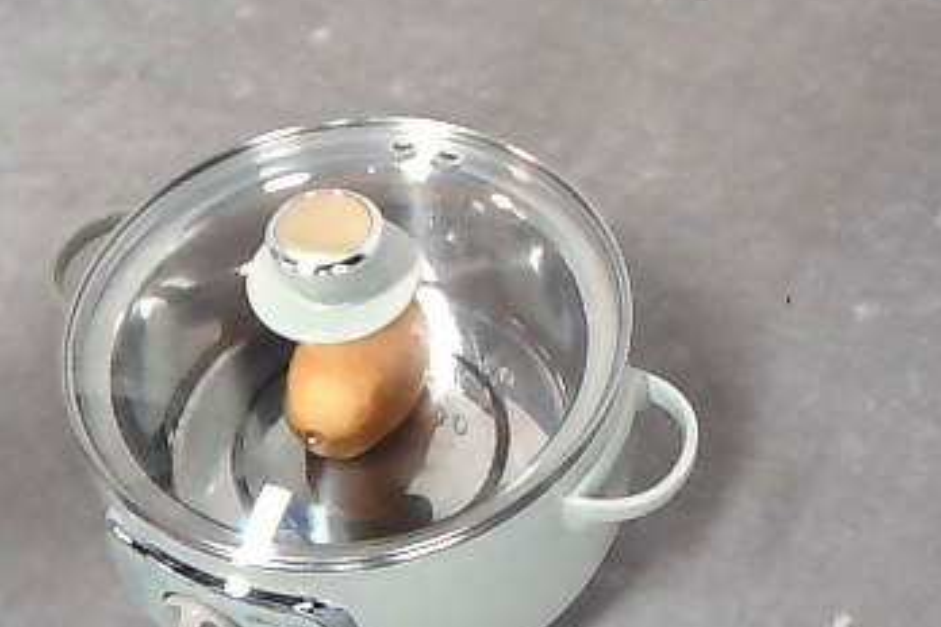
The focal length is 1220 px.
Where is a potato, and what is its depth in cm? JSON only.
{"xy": [355, 387], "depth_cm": 53.2}
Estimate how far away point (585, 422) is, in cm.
47.6
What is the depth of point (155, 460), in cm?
54.3
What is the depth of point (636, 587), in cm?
58.2
